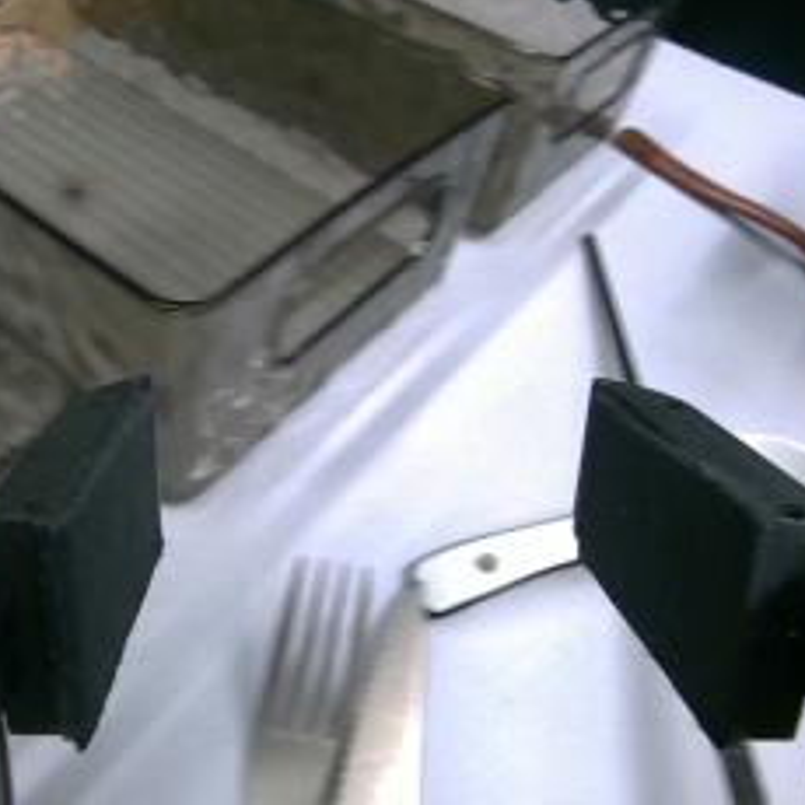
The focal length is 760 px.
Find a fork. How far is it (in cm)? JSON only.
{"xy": [327, 600], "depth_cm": 20.2}
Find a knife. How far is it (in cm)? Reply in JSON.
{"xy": [383, 708], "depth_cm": 18.0}
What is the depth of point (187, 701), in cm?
18.0
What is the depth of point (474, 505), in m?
0.229
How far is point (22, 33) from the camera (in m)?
0.370
